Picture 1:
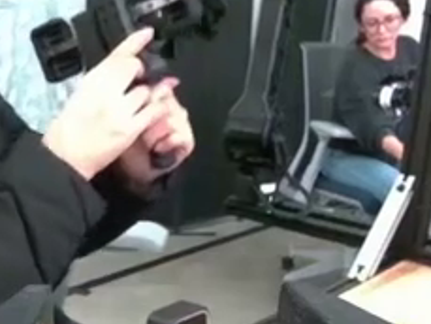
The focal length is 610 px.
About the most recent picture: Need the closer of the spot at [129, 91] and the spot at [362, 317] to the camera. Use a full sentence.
Between the spot at [129, 91] and the spot at [362, 317], the one more in the foreground is the spot at [362, 317].
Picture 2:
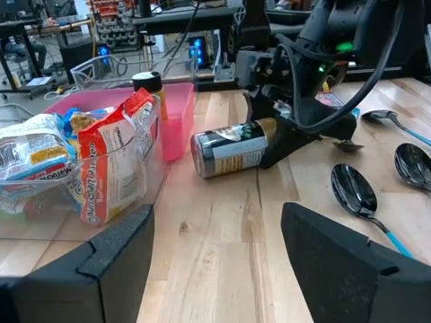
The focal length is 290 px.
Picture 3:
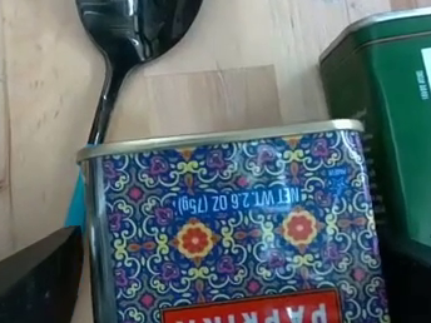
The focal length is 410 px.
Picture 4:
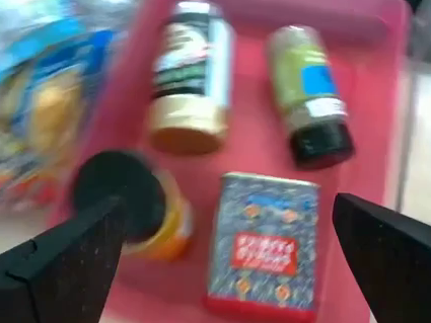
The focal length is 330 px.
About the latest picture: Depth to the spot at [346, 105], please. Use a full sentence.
Seen from the camera, the spot at [346, 105] lies at a depth of 10.9 inches.
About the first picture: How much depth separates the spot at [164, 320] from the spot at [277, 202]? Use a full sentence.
From the camera, the spot at [277, 202] is more distant than the spot at [164, 320] by 21.5 inches.
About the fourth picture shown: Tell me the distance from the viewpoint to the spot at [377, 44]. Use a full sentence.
The distance from the camera to the spot at [377, 44] is 10.4 inches.
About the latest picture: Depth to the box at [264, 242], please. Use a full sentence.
The distance between the camera and the box at [264, 242] comes out to 7.9 inches.
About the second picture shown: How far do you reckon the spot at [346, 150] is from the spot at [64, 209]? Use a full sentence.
distance from the spot at [346, 150] to the spot at [64, 209] is roughly 14.7 inches
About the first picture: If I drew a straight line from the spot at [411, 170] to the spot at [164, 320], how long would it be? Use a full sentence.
Measured in 3D, the distance from the spot at [411, 170] to the spot at [164, 320] is 18.6 inches.
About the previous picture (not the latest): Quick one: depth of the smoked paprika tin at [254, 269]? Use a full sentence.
The range from the camera to the smoked paprika tin at [254, 269] is 3.3 inches.
